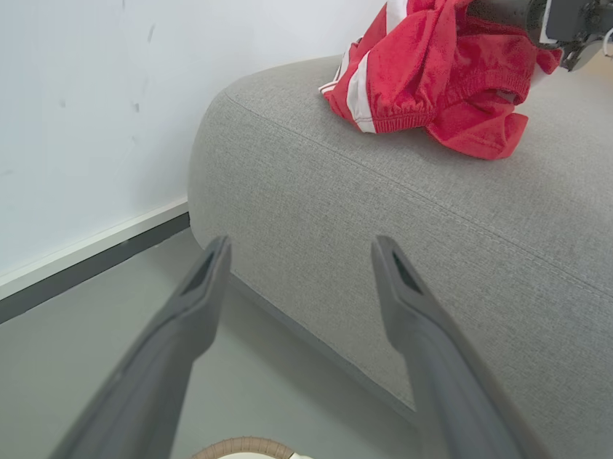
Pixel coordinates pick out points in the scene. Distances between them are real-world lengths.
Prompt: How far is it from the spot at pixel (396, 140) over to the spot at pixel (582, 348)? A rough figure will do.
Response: The Euclidean distance from the spot at pixel (396, 140) to the spot at pixel (582, 348) measures 9 inches.

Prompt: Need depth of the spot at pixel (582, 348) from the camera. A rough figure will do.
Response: In camera coordinates, the spot at pixel (582, 348) has a depth of 10 inches.

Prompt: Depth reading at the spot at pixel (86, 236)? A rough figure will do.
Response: The camera depth at the spot at pixel (86, 236) is 19 inches.

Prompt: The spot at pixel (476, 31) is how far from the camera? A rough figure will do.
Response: From the viewpoint of this photo, the spot at pixel (476, 31) is 12 inches away.

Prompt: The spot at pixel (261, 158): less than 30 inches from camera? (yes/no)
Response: Yes.

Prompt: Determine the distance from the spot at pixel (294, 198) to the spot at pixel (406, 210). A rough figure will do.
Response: The estimated distance from the spot at pixel (406, 210) to the spot at pixel (294, 198) is 4 inches.

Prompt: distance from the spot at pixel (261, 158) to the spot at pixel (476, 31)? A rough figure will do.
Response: distance from the spot at pixel (261, 158) to the spot at pixel (476, 31) is roughly 9 inches

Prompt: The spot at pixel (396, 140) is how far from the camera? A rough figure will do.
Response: The spot at pixel (396, 140) lies at roughly 13 inches from the camera.

